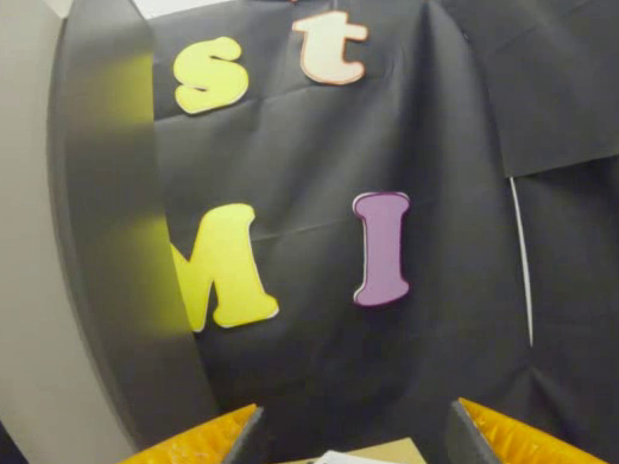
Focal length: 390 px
Q1. Work out how much farther pixel (496,242) lies from the camera than pixel (585,283) does. [inches] Format: JSON
A1. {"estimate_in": 8.7}

Q2. Work out how much farther pixel (176,306) lies from the camera than pixel (132,351) does. [inches] Format: JSON
A2. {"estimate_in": 8.4}

Q3. Work out how much farther pixel (332,95) lies from the camera than pixel (119,84) does. [inches] Format: JSON
A3. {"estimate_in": 16.2}

Q4. How far from the camera would you say pixel (305,379) is, in inches? Format: JSON
A4. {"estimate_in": 34.8}

Q5. How far is pixel (119,84) to pixel (132,351), in inches? Format: JSON
A5. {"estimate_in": 17.3}

